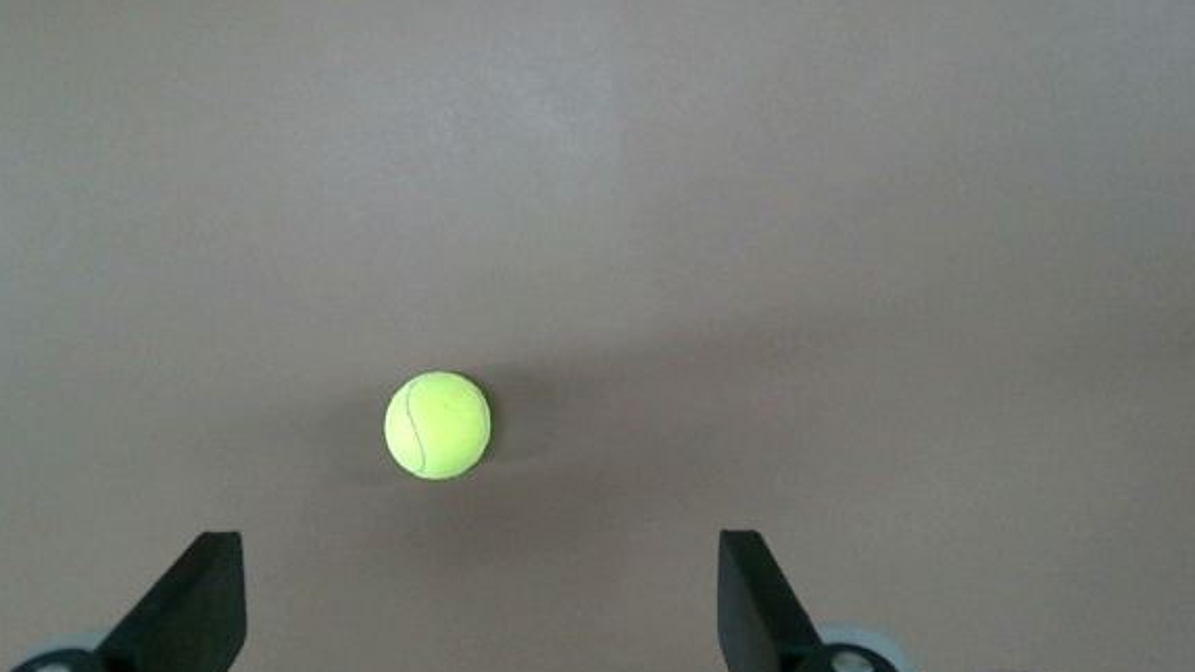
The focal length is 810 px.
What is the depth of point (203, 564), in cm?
13.7
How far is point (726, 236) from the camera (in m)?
0.54
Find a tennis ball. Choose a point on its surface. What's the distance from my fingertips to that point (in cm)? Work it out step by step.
Where the fingertips would meet: at (483, 546), depth ≈ 16.4 cm
Tennis ball: at (436, 420), depth ≈ 48.9 cm
Forward = object depth - fingertip depth = 48.9 - 16.4 = 32.5 cm
Right of the fingertips ≈ -4.8 cm
Down from the fingertips ≈ 4.6 cm
Total distance = √(forward² + right² + down²) = √(32.5² + (-4.8)² + 4.6²) = 33.2 cm
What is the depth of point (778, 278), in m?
0.54
